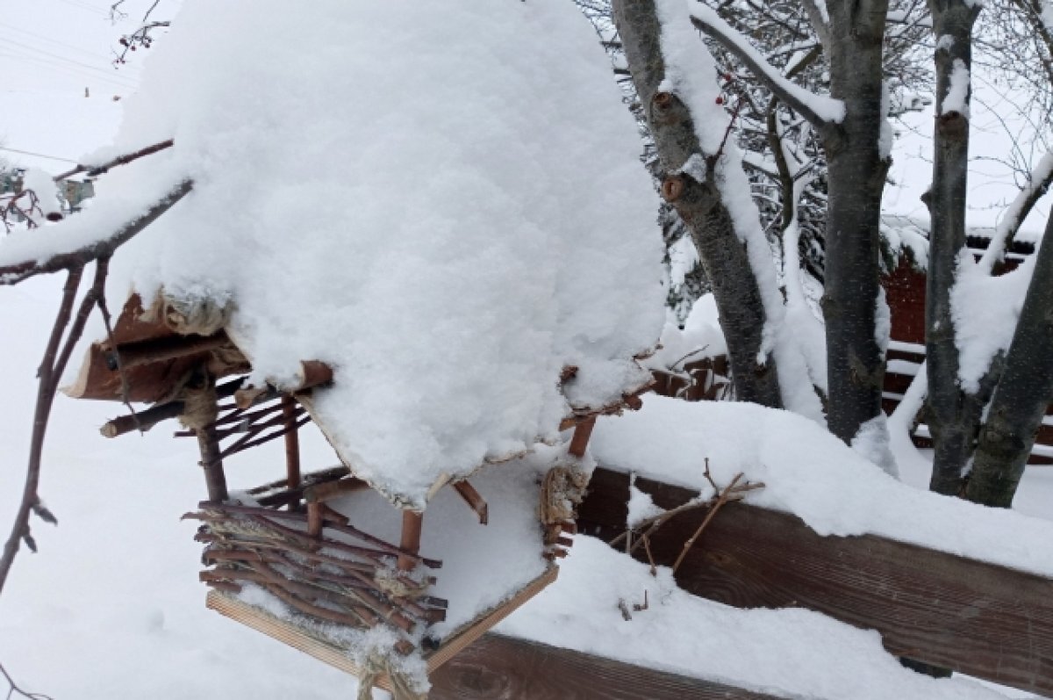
How wide is the bundled twig at [315, 568], for grasping purposes? Answer in cm. Round it.
I'd say 8 centimetres.
How far apart are the forked twig at [705, 521] and the wooden plank platform at [341, 654] in real space, point to point? Answer in cm. Round it.
Straight line: 44 centimetres.
Order the wooden plank platform at [341, 654] and the forked twig at [705, 521] by distance to the camera: which is closest?
Closer: the wooden plank platform
How long is the wooden plank platform at [341, 654] in actual size? Answer in cm. Round it.
Somewhere around 30 centimetres.
length the bundled twig at [315, 568] please
Answer in cm. Round it.
23 centimetres, roughly.
Compute the depth of the bundled twig at [315, 568] in camera coordinates. Answer in cm. Round it.
The bundled twig at [315, 568] sits about 75 centimetres away.
